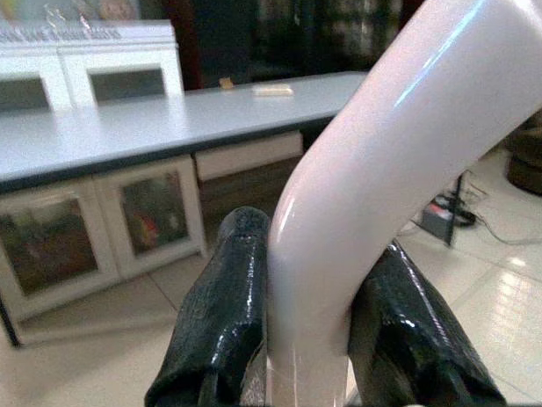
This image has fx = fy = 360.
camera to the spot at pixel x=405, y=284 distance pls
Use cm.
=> Its depth is about 6.2 centimeters.
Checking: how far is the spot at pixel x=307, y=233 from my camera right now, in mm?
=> Roughly 66 millimeters.
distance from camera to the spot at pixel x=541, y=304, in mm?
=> Approximately 1016 millimeters.
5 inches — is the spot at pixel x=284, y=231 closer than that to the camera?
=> yes
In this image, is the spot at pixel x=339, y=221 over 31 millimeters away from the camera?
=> yes
